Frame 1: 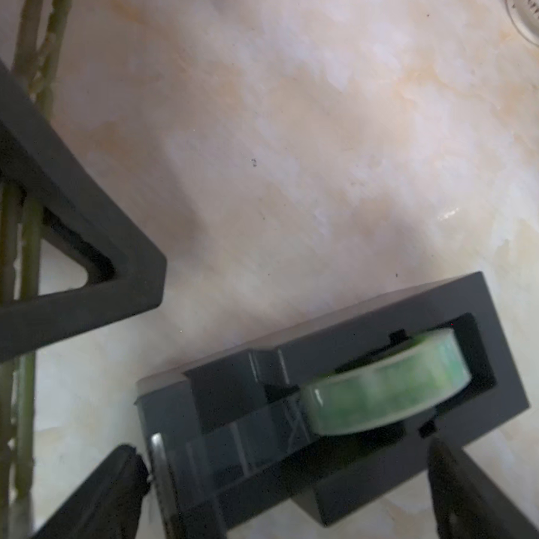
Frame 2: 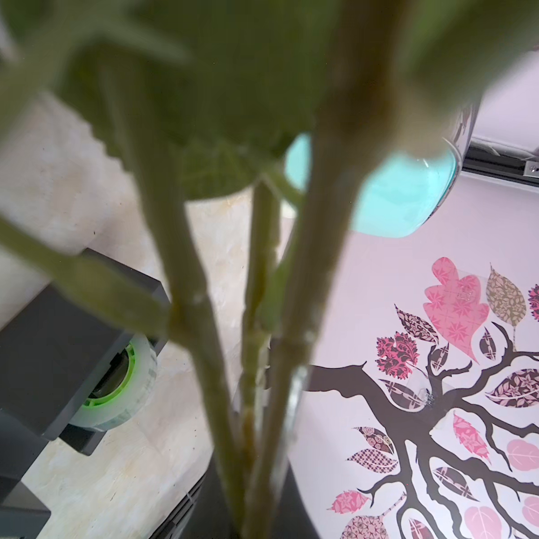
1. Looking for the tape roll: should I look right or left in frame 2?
left
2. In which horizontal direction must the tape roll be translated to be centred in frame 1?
left
